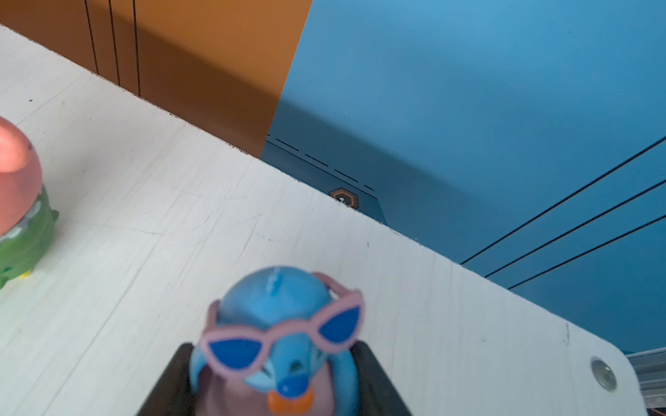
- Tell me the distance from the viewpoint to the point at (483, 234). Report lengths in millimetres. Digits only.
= 488
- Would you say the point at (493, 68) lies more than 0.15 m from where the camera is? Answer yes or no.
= yes
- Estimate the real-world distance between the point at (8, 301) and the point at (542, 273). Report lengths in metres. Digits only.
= 0.559
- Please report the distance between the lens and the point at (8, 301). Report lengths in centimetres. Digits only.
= 11.0
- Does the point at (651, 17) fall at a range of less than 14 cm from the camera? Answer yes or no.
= no
